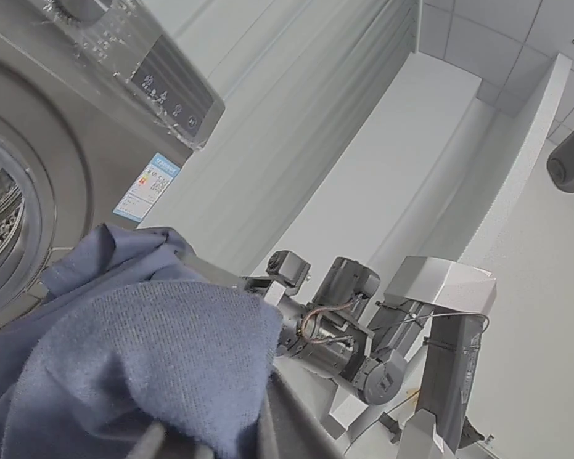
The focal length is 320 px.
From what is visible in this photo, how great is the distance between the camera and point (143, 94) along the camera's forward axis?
0.337m

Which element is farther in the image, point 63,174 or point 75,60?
point 63,174

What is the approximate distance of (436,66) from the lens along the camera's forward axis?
110.66 inches

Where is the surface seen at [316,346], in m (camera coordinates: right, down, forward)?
(0.032, 0.121, 0.327)

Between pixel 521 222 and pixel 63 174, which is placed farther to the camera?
pixel 521 222

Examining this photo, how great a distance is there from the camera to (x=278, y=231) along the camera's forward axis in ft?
8.443

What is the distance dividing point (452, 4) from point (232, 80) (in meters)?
2.183

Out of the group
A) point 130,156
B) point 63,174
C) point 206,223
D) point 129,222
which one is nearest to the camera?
point 63,174

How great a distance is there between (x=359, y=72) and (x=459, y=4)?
3.612 feet

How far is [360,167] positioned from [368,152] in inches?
6.17

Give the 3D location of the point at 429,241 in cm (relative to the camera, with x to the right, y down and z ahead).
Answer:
(121.1, 11.3, 267.7)

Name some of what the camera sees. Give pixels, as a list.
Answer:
- garment (130,352)

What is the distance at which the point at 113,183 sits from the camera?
39.5cm

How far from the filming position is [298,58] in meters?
1.431

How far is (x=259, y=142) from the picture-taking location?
5.192 feet

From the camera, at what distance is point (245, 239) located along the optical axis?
2148 mm

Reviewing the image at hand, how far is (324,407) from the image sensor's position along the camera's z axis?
204.6 cm

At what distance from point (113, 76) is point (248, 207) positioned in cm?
162.1
